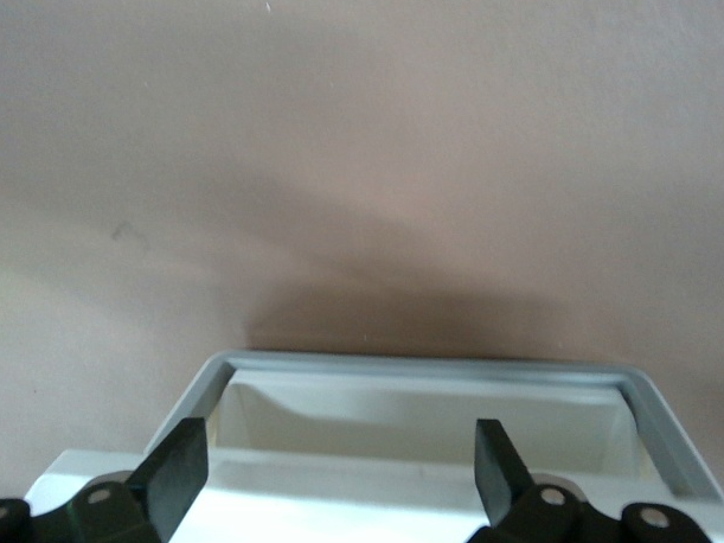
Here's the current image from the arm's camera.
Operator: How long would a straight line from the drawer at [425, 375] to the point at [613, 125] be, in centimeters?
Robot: Approx. 17.8 cm.
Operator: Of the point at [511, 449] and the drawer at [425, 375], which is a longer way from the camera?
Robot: The drawer at [425, 375].
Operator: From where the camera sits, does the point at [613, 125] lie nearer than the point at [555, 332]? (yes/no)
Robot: Yes.
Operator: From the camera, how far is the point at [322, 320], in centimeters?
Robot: Approx. 31.2 cm.
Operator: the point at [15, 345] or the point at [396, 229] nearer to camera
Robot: The point at [396, 229].
